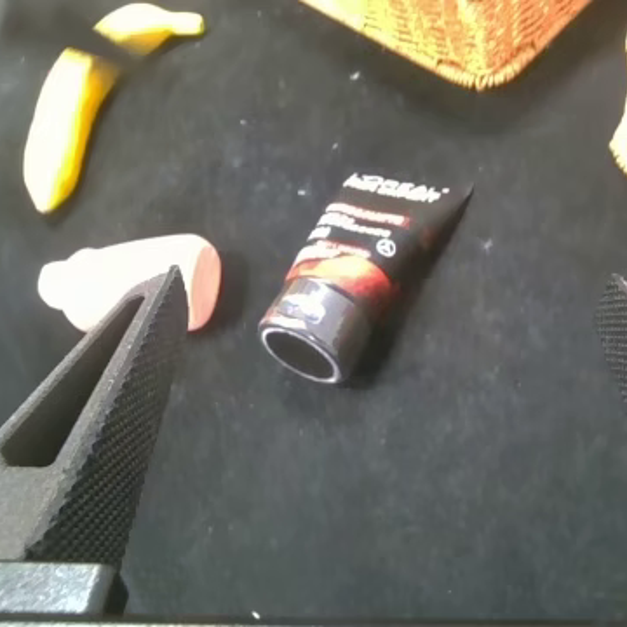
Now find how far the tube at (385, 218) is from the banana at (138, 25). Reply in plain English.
They're about 283 millimetres apart.

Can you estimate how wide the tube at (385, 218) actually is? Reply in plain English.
The tube at (385, 218): about 54 millimetres.

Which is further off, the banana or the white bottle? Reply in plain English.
The farther one is the banana.

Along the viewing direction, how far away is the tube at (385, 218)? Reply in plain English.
285 millimetres or so.

